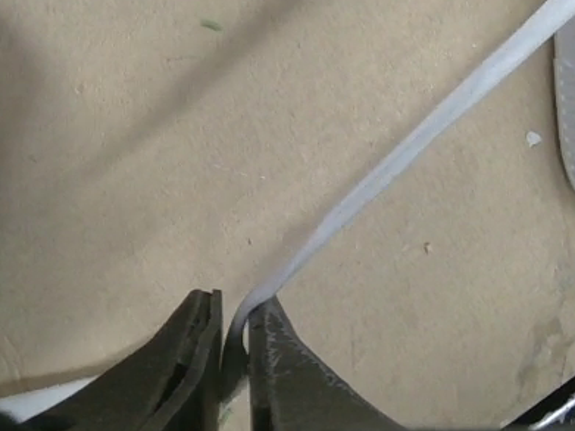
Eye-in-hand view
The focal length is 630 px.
> What is the distance between the camera and point (x=344, y=239), in inches? Roughly is fine. Use a full sentence.
From the viewpoint of this photo, point (x=344, y=239) is 8 inches away.
> What is the distance between the camera and point (x=105, y=152), in inches? Roughly is fine. Use a full sentence.
From the viewpoint of this photo, point (x=105, y=152) is 7 inches away.
> What is the distance between the camera and point (x=111, y=278), in inches? Roughly is fine. Use a full sentence.
From the viewpoint of this photo, point (x=111, y=278) is 8 inches away.
> What is the distance between the camera and point (x=374, y=222), in inches? Roughly is fine. Use a full sentence.
From the viewpoint of this photo, point (x=374, y=222) is 8 inches away.
